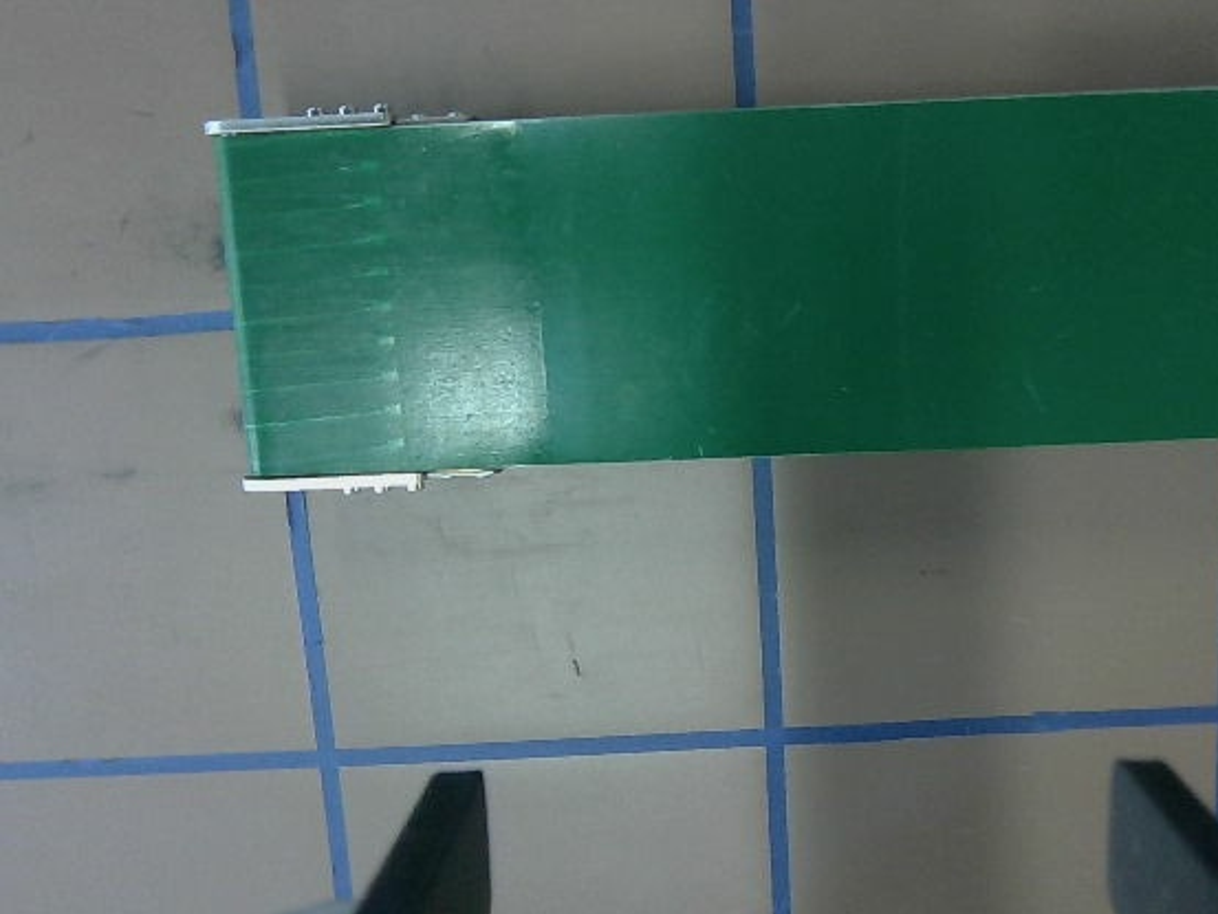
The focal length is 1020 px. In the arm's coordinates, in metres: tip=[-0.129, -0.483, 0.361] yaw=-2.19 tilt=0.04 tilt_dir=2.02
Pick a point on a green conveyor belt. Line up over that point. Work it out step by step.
Green conveyor belt: at (1161, 265)
Spot straight below the gripper: (752, 462)
Offset right in the image ≈ 0.176 m
Offset up in the image ≈ 0.085 m
Image right, in the arm's axes = (cos(yaw), sin(yaw)) = (cos(-2.19), sin(-2.19)) = (-0.580, -0.814)
Image up, in the arm's axes = (-sin(yaw), cos(yaw)) = (0.814, -0.580)
Move = offset right · image right + offset up · image up = 0.176 · (-0.580, -0.814) + 0.085 · (0.814, -0.580) = (-0.033, -0.193) m
Target = tip + move = (-0.129, -0.483) + (-0.033, -0.193) = (-0.162, -0.676) m
Length of the move = √((-0.033)² + (-0.193)²) = 0.196 m
Already lined up (within 0.02 m)? 0.196 ≥ 0.02, so no
